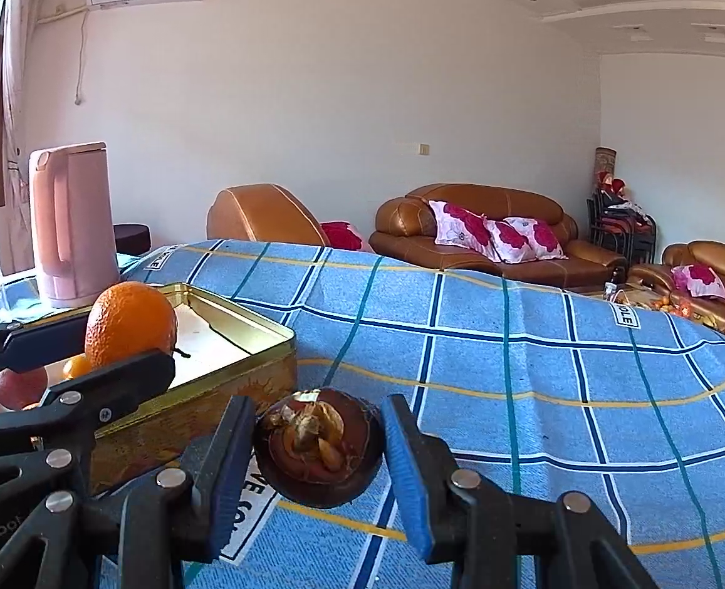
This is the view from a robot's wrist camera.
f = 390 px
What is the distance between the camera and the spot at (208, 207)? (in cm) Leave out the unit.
237.2
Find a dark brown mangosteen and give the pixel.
(320, 453)
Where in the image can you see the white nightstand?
Not in the image
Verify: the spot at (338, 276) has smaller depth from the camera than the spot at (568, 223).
Yes
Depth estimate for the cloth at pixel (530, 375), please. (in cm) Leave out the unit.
32.8
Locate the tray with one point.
(242, 369)
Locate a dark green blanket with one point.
No dark green blanket in view
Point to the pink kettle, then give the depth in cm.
(73, 225), 39.6cm
